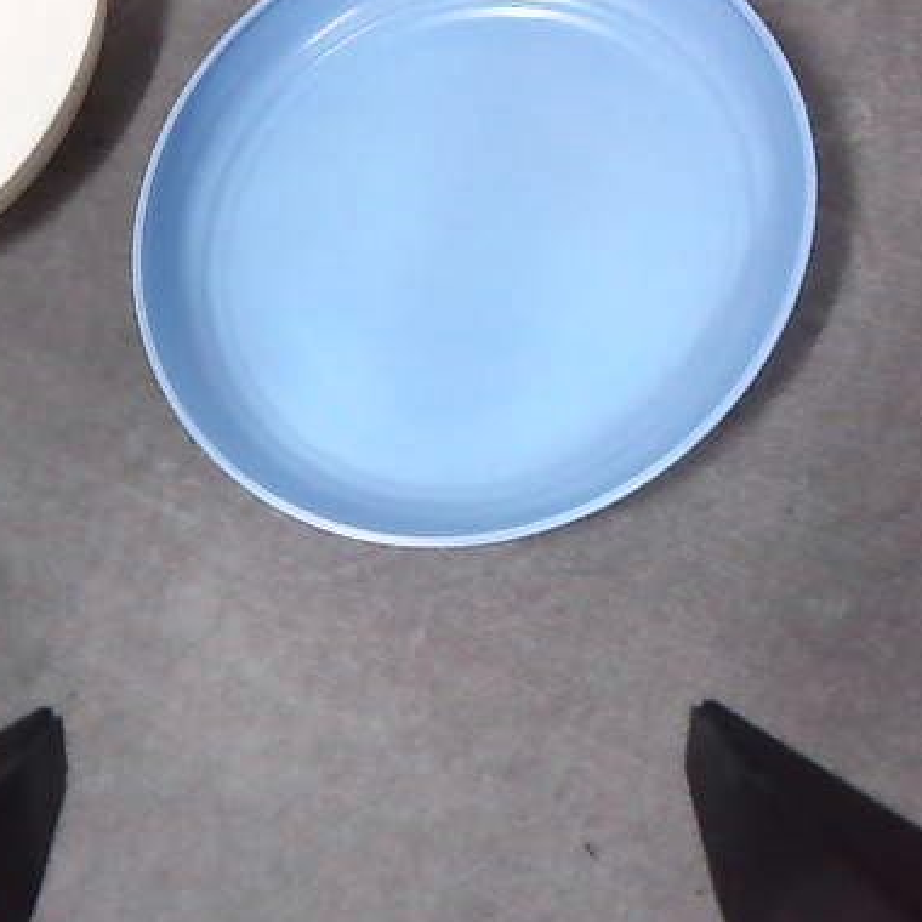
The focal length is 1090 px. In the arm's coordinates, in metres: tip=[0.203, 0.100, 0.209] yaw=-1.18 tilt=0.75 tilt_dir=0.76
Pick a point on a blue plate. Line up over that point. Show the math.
Blue plate: pixel (474, 214)
Where the gripper would land: (594, 800)
Error right in the image ~ -0.027 m
Error up in the image ~ 0.174 m
Image right, in the arm's axes = (cos(yaw), sin(yaw)) = (cos(-1.18), sin(-1.18)) = (0.381, -0.925)
Image up, in the arm's axes = (-sin(yaw), cos(yaw)) = (0.925, 0.381)
Move = error right * image right + error up * image up = -0.027 * (0.381, -0.925) + 0.174 * (0.925, 0.381) = (0.151, 0.091) m
New position = tip + move = (0.203, 0.100) + (0.151, 0.091) = (0.354, 0.191) m
Length of the move = sqrt(0.151**2 + 0.091**2) = 0.176 m
Lined up to begin with (within 0.02 m)? 0.176 >= 0.02, so no
